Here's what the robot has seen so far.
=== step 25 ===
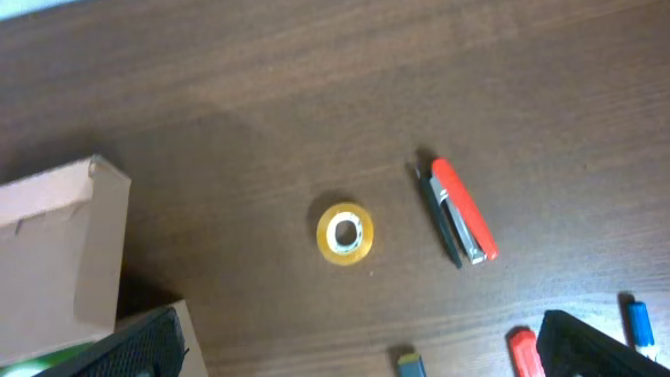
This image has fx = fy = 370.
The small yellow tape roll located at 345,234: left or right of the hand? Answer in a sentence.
From the hand's current position, the small yellow tape roll located at 345,234 is to the left.
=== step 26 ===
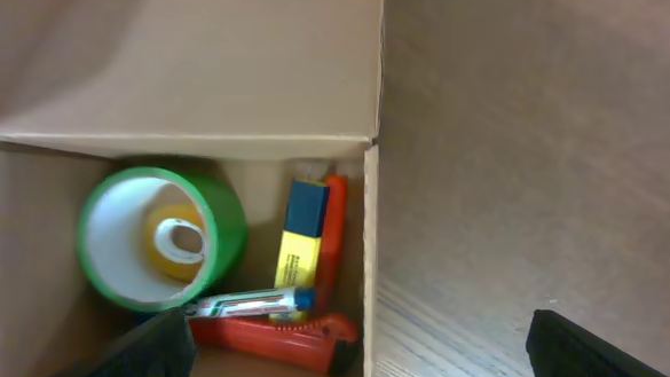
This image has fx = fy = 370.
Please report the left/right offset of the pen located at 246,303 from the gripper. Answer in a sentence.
Compared with the fingertips, the pen located at 246,303 sits off to the side by 7.2 centimeters left.
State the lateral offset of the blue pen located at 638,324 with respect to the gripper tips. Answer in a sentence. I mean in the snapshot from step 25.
Centering the tool tip on the blue pen located at 638,324 calls for a sideways translation of 25.0 centimeters right.
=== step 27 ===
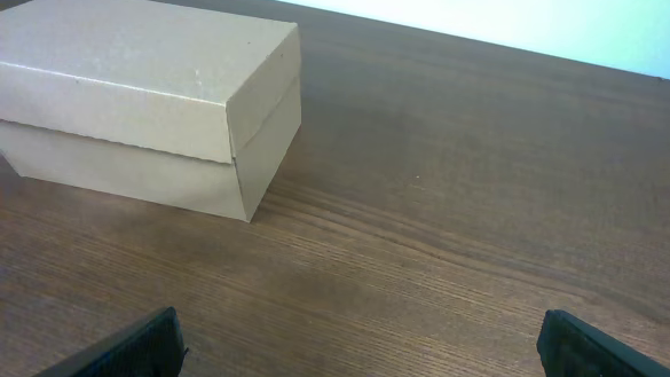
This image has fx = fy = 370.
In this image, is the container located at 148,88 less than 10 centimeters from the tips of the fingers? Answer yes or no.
No
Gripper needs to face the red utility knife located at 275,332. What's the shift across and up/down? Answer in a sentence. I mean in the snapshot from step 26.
In the plane at right angles to the fingers, the tool must move to align with the red utility knife located at 275,332 by 5.5 centimeters left and 10.4 centimeters down.
